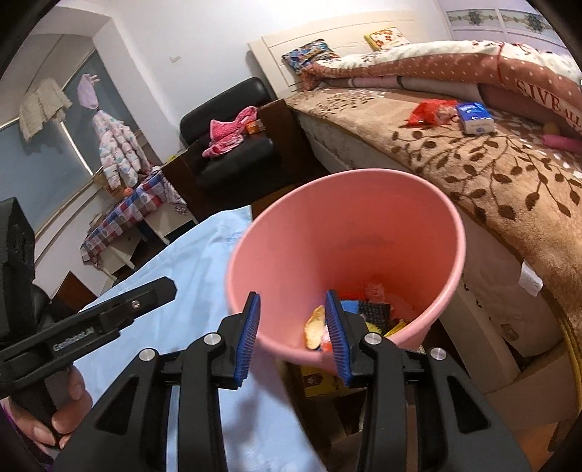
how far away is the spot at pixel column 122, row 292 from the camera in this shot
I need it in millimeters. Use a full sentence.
Looking through the camera, the spot at pixel column 122, row 292 is about 357 mm away.
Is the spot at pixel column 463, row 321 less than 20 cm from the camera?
no
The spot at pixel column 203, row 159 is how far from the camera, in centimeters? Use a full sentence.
Seen from the camera, the spot at pixel column 203, row 159 lies at a depth of 150.1 cm.
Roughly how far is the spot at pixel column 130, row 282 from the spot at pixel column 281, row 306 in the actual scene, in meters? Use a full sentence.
The segment joining the spot at pixel column 130, row 282 and the spot at pixel column 281, row 306 has a length of 0.339 m.
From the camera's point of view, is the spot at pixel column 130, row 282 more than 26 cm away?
yes
